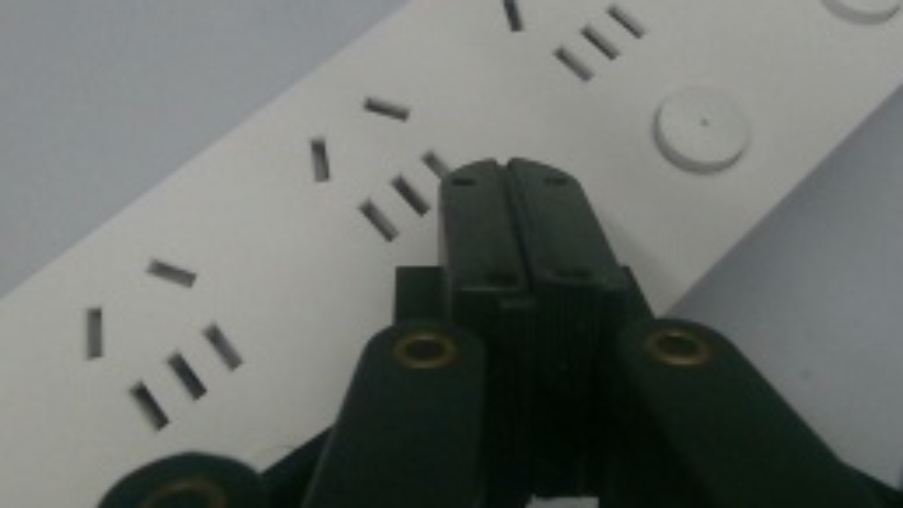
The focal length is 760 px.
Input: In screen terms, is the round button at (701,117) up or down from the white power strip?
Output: Down.
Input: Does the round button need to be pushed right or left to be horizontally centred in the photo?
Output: Left.
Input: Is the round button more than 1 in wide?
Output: Nope.
